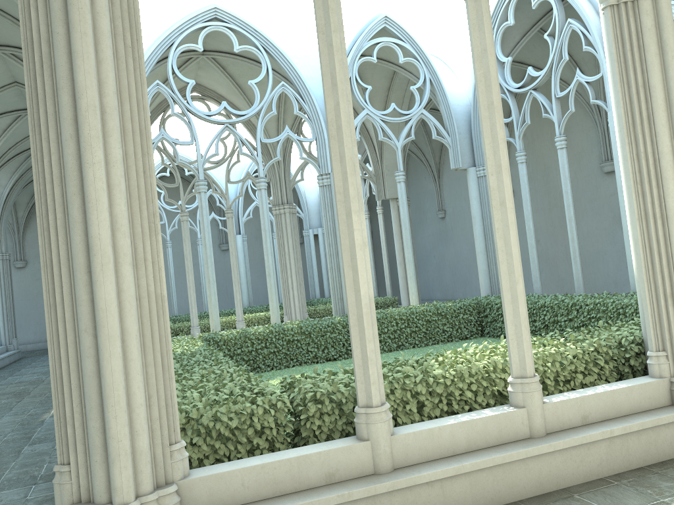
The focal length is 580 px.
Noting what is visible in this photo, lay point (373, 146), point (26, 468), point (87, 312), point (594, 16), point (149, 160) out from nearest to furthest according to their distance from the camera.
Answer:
point (87, 312), point (149, 160), point (26, 468), point (594, 16), point (373, 146)

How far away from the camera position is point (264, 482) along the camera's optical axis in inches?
147

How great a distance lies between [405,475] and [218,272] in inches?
1029

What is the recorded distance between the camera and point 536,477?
4223 millimetres

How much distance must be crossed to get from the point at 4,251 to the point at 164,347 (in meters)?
21.8

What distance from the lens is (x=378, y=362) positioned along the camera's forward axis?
412cm

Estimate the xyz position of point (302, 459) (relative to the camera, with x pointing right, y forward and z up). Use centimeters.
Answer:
(-23, 383, -136)

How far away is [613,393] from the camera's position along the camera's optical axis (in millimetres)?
4695

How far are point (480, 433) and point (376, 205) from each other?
88.7 ft

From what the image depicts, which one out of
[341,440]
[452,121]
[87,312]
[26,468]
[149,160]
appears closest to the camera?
[87,312]

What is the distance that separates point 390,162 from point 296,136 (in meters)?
6.15

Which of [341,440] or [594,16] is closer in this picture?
[341,440]

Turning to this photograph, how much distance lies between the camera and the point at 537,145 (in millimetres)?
18580

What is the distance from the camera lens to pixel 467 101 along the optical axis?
48.5 ft

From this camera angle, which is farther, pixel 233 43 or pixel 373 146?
pixel 373 146

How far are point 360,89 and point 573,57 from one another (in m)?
5.86

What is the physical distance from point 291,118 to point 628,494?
575 inches

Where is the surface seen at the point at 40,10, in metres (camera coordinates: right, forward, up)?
(-1.78, 3.50, 1.45)

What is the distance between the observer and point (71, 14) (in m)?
3.39

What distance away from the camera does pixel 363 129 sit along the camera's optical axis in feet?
60.8

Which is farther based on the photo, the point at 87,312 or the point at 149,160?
the point at 149,160

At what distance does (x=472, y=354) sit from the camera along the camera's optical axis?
18.1 ft

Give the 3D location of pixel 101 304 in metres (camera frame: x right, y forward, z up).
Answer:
(-1.33, 3.31, -0.29)
